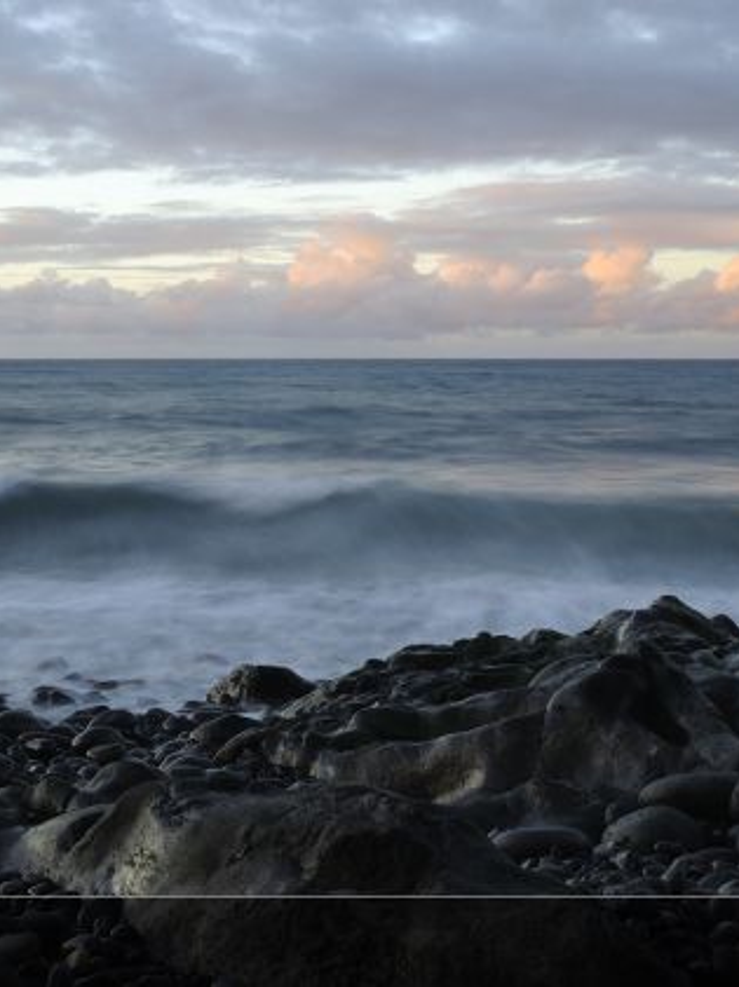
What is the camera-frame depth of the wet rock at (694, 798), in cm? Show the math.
Edges: (642, 788), (731, 797)
True span across the line of sight ≈ 27.3 cm
Apparent span = √((731 − 642)² + (797 − 788)²) = 89 px
Focal length ≈ 1290 px
Depth = focal length × true span / apparent span = 1290 × 27.3 / 89 = 395.7 cm
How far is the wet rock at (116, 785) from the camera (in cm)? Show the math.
Edges: (76, 801), (146, 764)
True span across the line of sight ≈ 25.4 cm
Apparent span = √((146 − 76)² + (801 − 764)²) = 79 px
Depth = focal length × true span / apparent span = 1290 × 25.4 / 79 = 414.8 cm
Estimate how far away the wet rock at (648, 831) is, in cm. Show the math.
Edges: (603, 834), (707, 834)
True span across the line of sight ≈ 30.4 cm
Apparent span = 707 − 603 = 104 px
Depth = focal length × true span / apparent span = 1290 × 30.4 / 104 = 377.1 cm
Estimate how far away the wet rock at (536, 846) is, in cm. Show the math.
Edges: (496, 847), (589, 837)
True span across the line of sight ≈ 27.3 cm
Apparent span = √((589 − 496)² + (847 − 837)²) = 94 px
Depth = focal length × true span / apparent span = 1290 × 27.3 / 94 = 374.6 cm
